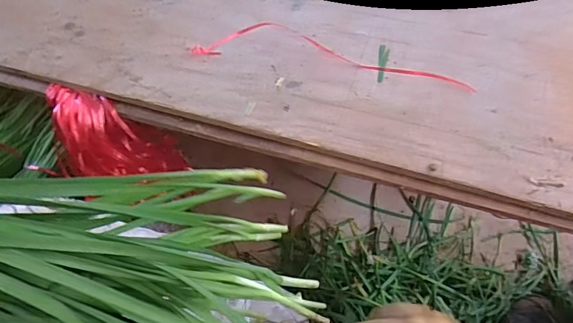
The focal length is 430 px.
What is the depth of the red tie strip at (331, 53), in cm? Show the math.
Edge pixels: (190, 49), (470, 85)
Physical span: about 32.6 cm
Apparent span = sqrt((470 - 190)^2 + (85 - 49)^2) = 282 px
Depth = focal length * physical span / apparent span = 430 * 32.6 / 282 = 49.7 cm
